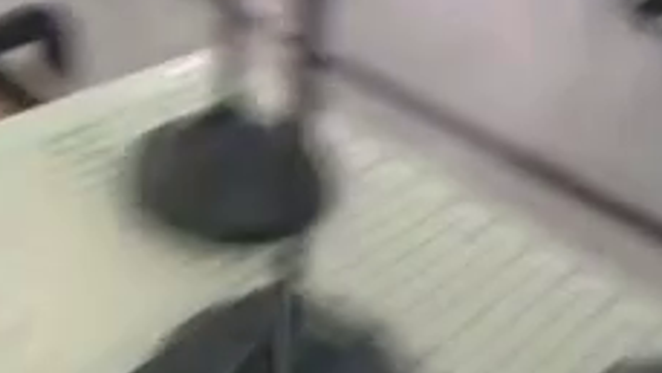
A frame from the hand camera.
Looking at the black holder at (232,183), how wide is it? Tell me briefly.
Close to 5.7 cm.
Depth to the black holder at (232,183), please. Tell me briefly.
Looks like 28.2 cm.
